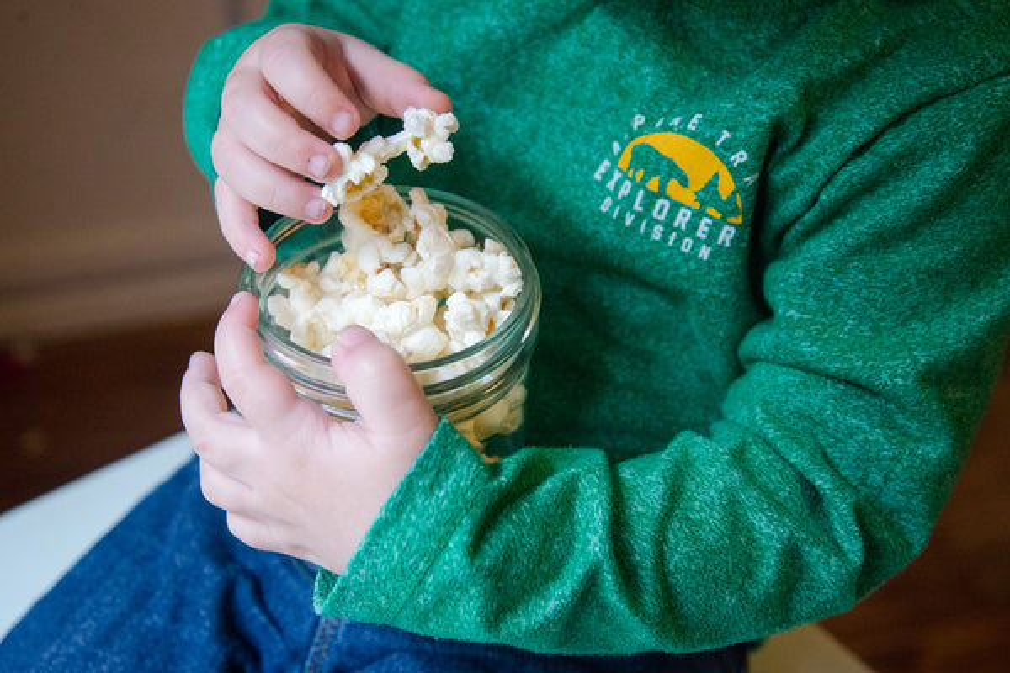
camera-to-glass jar at (441, 379) distance:
356 mm.
measured distance the jar rim at (458, 216) to the glass jar at (441, 379):
74 mm.
the sweatshirt cuff at (408, 532) depth from viewpoint:
352 mm.
farther item, the spot at pixel (702, 347) vs the spot at pixel (866, 130):
The spot at pixel (702, 347).
